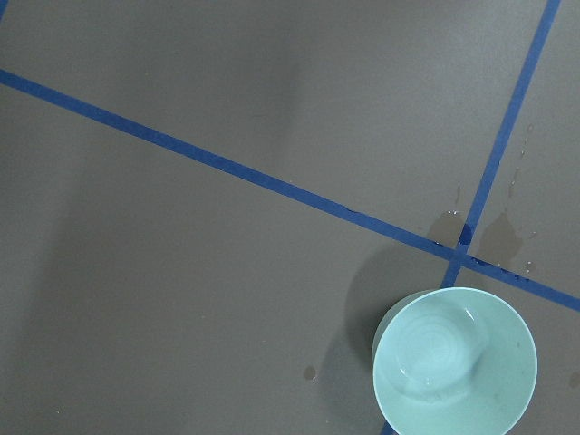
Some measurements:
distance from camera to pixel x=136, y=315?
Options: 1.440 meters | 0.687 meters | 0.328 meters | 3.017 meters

0.328 meters

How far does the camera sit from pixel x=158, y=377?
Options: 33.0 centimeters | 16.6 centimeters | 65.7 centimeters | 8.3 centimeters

33.0 centimeters

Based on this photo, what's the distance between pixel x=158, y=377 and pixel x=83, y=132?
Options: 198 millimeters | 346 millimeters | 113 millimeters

198 millimeters

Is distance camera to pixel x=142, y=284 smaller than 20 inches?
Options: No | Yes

Yes

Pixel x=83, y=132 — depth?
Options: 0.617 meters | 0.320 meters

0.320 meters

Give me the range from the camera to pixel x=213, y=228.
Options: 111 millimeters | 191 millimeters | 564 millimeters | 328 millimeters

328 millimeters

